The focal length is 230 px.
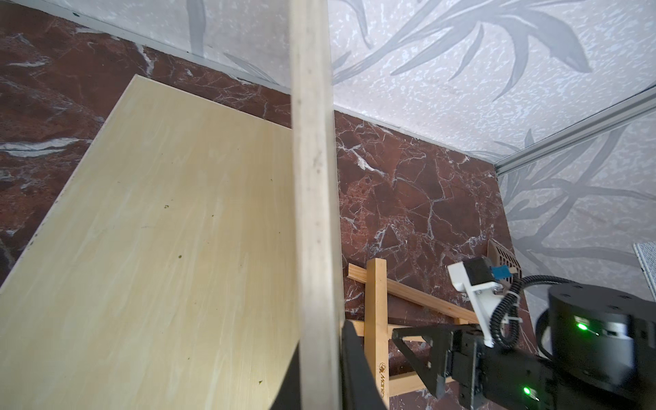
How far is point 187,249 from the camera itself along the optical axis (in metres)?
0.285

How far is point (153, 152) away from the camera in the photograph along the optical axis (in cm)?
30.8

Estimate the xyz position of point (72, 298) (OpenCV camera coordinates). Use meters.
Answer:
(-0.256, 0.089, 0.231)

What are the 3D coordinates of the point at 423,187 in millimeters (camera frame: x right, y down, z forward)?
(215, -34, 510)

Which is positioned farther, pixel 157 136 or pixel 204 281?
pixel 157 136

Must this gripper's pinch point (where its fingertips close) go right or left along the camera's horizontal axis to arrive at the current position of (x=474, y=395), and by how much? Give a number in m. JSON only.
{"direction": "right", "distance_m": 0.148}

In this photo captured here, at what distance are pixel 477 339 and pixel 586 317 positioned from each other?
0.091 metres

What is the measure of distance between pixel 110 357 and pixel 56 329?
5.4 cm

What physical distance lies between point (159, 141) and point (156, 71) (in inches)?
4.62

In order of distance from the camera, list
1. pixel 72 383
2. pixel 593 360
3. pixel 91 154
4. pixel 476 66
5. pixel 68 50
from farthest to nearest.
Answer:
pixel 476 66 > pixel 68 50 > pixel 91 154 > pixel 72 383 > pixel 593 360

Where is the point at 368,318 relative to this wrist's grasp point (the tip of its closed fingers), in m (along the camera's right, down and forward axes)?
(0.062, 0.108, 0.244)

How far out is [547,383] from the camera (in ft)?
0.688

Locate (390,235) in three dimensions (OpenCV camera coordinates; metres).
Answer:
(0.120, 0.056, 0.434)

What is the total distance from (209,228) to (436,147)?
530mm

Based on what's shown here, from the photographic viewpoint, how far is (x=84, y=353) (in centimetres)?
22.0

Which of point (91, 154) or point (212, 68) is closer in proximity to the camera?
point (91, 154)

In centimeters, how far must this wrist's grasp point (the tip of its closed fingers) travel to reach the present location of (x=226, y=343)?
23.3

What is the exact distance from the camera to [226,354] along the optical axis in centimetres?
26.5

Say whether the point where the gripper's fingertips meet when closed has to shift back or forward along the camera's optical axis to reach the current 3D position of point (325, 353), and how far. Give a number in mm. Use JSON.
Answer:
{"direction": "back", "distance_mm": 36}

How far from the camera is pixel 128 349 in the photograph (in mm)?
234

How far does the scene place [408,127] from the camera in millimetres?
570

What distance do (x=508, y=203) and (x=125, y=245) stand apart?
2.862 feet

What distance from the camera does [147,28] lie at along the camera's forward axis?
0.364m

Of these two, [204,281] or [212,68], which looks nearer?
[204,281]

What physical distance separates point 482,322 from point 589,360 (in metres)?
0.085

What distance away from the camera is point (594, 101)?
484 mm

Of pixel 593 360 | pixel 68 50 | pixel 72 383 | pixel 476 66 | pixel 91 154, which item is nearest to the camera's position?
pixel 593 360
